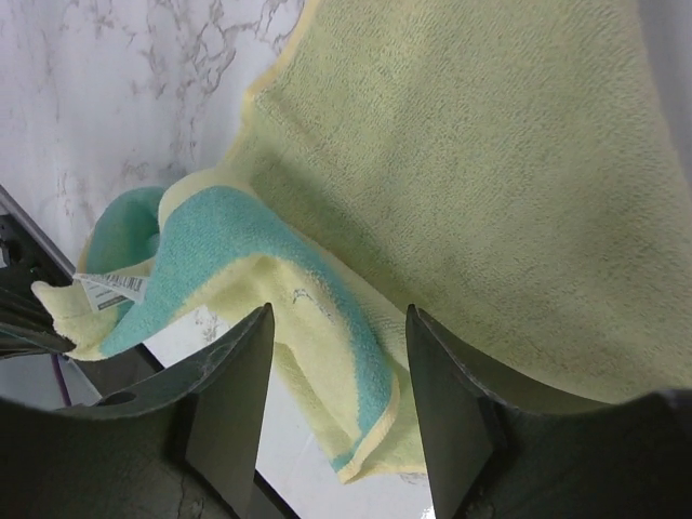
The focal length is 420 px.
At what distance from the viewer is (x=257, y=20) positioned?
0.195 metres

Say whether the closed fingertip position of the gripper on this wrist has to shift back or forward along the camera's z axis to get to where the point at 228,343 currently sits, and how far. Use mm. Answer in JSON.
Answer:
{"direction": "back", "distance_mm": 40}

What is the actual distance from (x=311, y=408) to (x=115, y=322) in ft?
0.358

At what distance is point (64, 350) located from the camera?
217mm

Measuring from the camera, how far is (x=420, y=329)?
127 millimetres

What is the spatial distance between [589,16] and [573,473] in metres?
0.130

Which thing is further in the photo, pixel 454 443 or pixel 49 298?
pixel 49 298

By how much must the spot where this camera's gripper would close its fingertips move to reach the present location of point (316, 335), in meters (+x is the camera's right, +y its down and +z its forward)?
(-0.010, 0.011, 0.030)

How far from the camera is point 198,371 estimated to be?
91mm

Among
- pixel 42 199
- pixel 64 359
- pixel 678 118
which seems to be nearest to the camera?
pixel 678 118

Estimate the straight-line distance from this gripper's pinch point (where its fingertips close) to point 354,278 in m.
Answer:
0.028

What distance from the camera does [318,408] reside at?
21.6cm

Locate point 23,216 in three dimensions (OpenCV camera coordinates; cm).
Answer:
(-34.3, -4.7, 44.7)

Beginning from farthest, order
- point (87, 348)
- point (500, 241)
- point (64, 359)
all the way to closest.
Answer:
point (64, 359), point (87, 348), point (500, 241)

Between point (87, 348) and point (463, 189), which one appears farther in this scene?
point (87, 348)

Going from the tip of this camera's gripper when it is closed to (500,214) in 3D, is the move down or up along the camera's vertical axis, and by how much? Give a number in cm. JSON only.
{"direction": "up", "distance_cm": 3.8}

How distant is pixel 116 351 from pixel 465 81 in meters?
0.209

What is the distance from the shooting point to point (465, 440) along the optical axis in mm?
80

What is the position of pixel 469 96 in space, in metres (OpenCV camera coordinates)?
(0.045, -0.058, 0.149)

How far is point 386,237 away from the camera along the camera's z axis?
186 mm

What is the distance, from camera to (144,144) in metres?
0.278

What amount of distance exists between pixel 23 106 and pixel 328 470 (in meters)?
0.401

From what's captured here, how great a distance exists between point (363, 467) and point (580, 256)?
0.453ft

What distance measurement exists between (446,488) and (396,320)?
0.245ft

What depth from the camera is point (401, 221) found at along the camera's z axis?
18.0 centimetres

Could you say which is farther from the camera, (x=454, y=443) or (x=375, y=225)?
(x=375, y=225)

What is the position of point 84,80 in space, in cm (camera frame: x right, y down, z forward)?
(-18.6, -12.9, 30.0)
